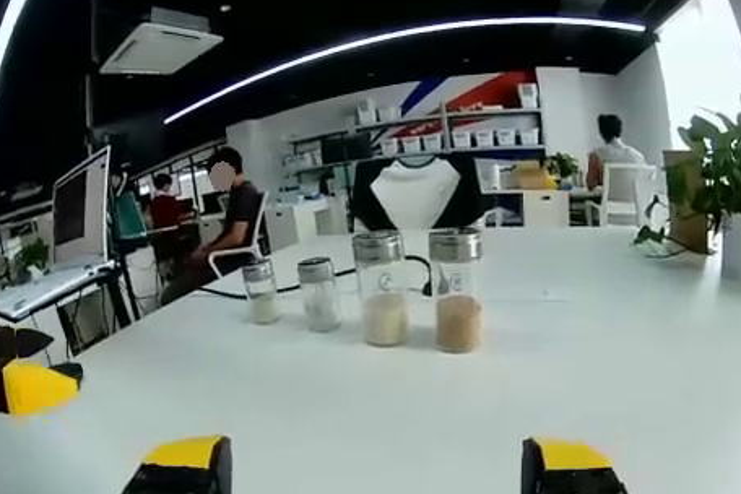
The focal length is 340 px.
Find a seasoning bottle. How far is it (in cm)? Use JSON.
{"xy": [377, 249], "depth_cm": 35.9}
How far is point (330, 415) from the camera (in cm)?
28.1
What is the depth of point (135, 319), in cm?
164.6
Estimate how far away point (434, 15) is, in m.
2.976
